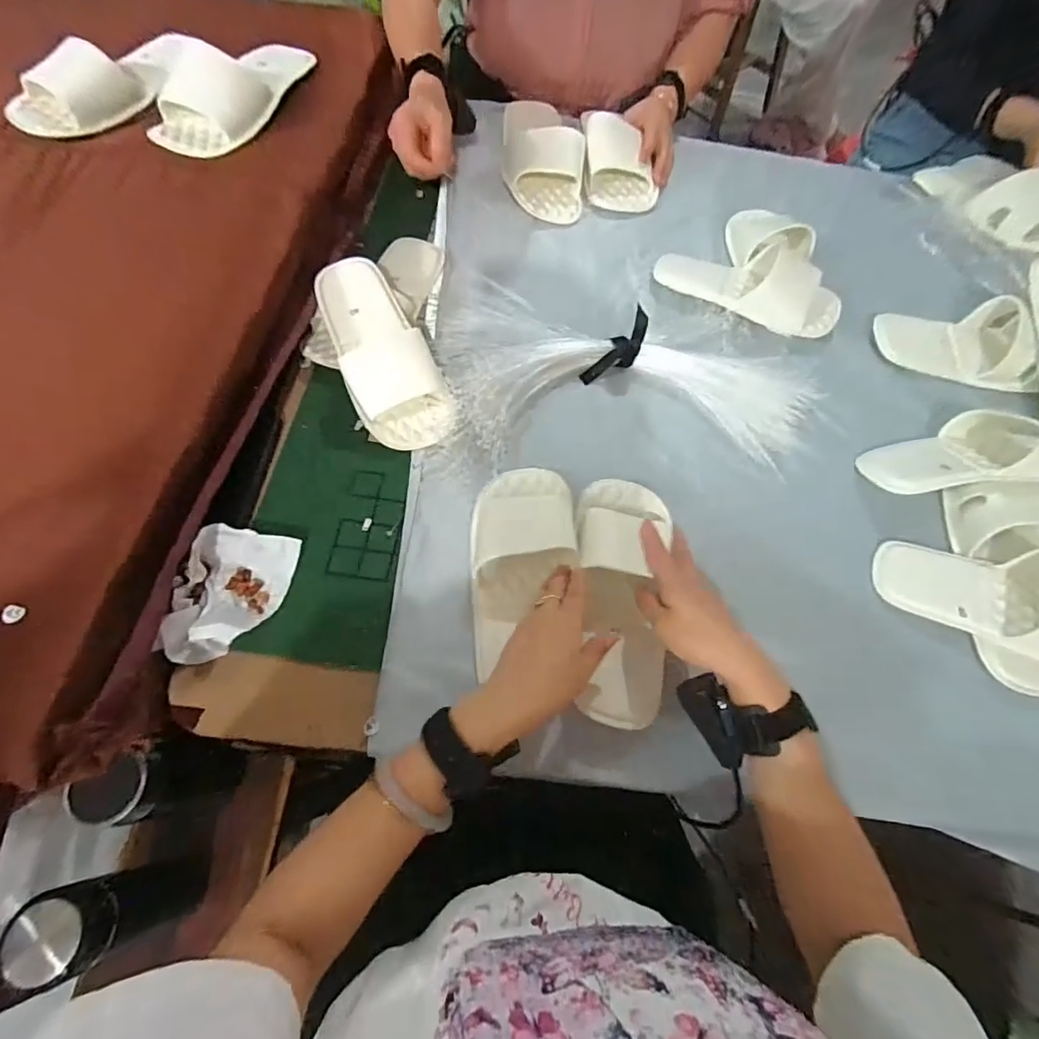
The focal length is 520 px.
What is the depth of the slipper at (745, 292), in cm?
67.7
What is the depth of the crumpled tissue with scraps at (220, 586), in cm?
46.2
